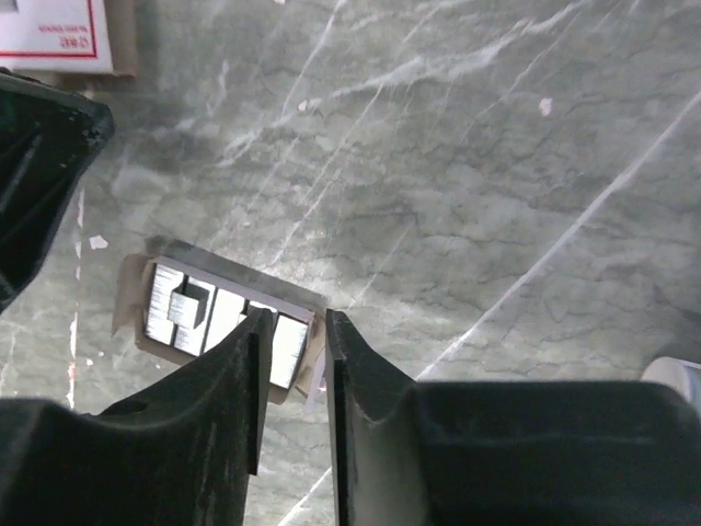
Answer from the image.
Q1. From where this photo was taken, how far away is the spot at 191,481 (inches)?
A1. 2.4

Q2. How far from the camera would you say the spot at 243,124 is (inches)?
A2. 6.7

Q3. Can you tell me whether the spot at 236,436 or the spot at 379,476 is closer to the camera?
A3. spot at 379,476

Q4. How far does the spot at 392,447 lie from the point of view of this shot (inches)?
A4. 1.8

